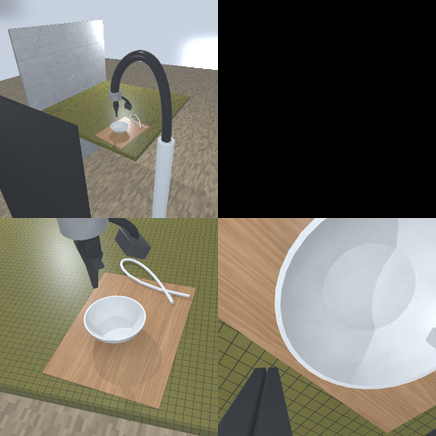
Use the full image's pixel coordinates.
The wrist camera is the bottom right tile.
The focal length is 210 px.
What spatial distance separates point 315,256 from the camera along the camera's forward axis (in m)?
0.118

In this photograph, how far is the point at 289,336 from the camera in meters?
0.121

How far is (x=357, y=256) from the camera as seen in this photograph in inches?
5.08

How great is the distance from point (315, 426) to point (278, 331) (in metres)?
0.115

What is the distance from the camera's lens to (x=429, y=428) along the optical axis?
221 mm

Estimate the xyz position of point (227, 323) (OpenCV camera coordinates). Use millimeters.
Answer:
(-72, -2, 151)

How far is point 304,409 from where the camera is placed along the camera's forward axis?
0.656 feet

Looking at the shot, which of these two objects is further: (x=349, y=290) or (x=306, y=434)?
(x=306, y=434)

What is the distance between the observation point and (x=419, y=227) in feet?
0.372

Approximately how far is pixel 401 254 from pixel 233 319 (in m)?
0.119

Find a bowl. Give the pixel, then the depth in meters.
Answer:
(373, 297), 0.143 meters

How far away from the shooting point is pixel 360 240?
0.404 ft

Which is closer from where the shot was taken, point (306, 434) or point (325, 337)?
point (325, 337)

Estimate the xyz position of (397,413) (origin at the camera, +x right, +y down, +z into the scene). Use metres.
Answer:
(0.066, 0.082, 0.206)

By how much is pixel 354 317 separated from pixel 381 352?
1.23 inches

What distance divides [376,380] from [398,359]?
0.021m

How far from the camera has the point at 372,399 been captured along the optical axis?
19.6cm
